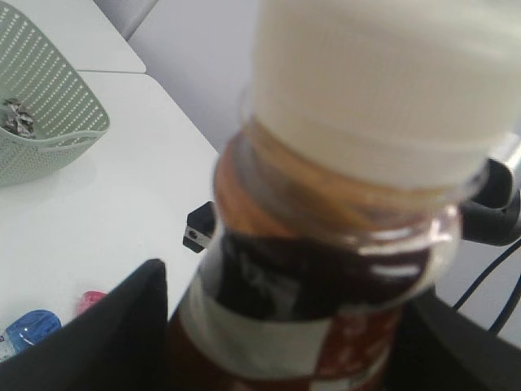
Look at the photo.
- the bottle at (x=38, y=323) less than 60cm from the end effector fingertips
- yep
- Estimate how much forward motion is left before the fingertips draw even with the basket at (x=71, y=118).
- 38.0cm
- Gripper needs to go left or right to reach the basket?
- left
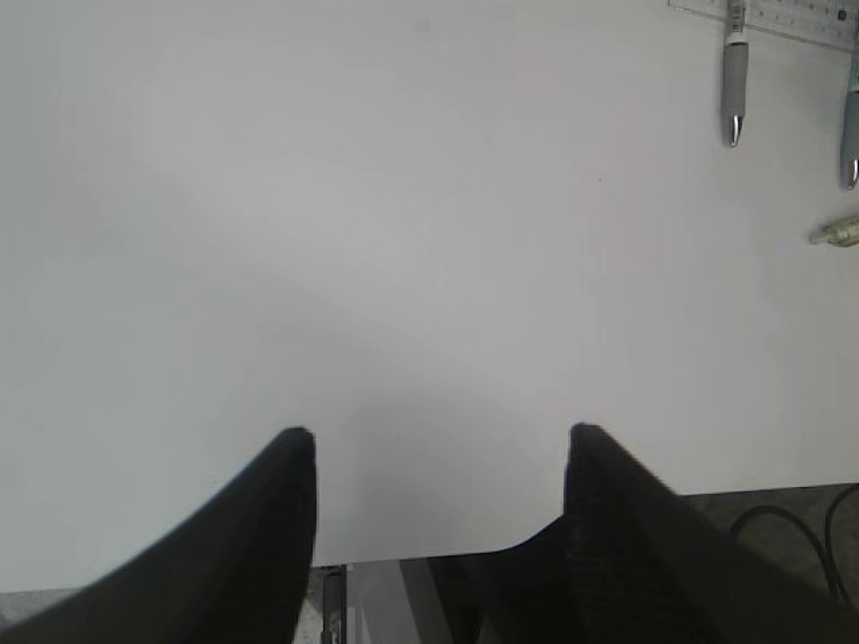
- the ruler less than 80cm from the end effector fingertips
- yep
